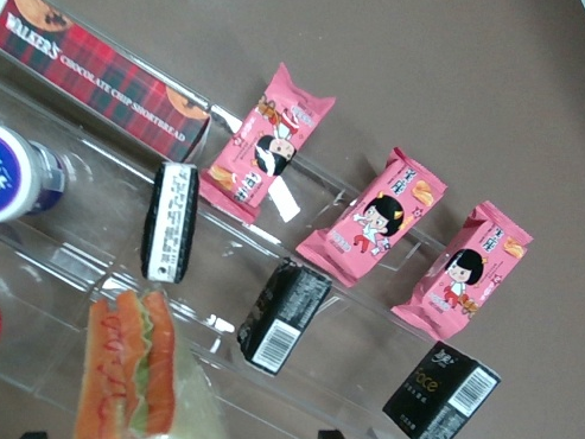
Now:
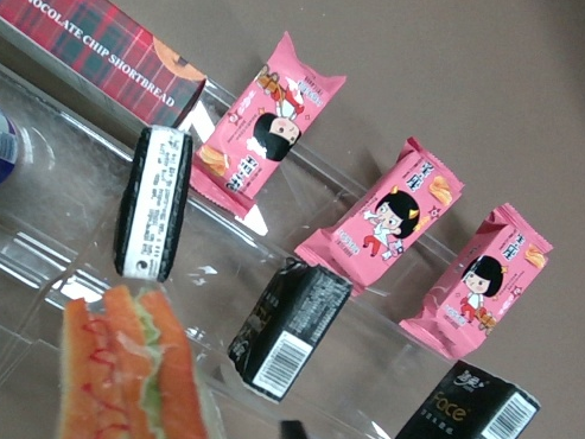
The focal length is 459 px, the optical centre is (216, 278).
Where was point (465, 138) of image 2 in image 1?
[456, 139]
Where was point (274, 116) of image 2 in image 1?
[272, 138]
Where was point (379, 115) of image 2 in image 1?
[373, 124]
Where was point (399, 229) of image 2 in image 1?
[385, 228]
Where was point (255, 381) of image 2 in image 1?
[254, 359]
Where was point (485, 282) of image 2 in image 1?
[467, 272]
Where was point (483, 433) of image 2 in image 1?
[449, 401]
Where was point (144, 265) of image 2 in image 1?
[163, 270]
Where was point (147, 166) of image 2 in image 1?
[163, 194]
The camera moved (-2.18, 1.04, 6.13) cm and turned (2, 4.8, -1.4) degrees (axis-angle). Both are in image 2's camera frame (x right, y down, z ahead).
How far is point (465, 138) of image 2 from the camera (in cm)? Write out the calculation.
Match in image 1: (456, 139)
Lens distortion: small
With the camera's turn undone = (456, 139) rotated by (-2, -4.8, 1.4) degrees = (410, 166)
Parallax in x = 410 - 465 = -55 px
Pixels from centre = 410 - 216 = 194 px
Depth = (focal length · move right - pixels from centre · move ahead) / parallax = (459 · (-2.18) - 194 · 6.13) / (-55) = (-1000.62 - 1189.22) / (-55) = -2189.84 / (-55) = 39.8 cm
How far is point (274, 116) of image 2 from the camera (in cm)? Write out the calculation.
Match in image 1: (272, 138)
Lens distortion: small
With the camera's turn undone = (272, 138) rotated by (-2, -4.8, 1.4) degrees = (236, 157)
Parallax in y = 157 - 116 = 41 px
Pixels from centre = 157 - 278 = -121 px
Depth = (focal length · move down - pixels from centre · move ahead) / parallax = (459 · 1.04 - (-121) · 6.13) / 41 = (477.36 - (-741.73)) / 41 = 1219.09 / 41 = 29.7 cm
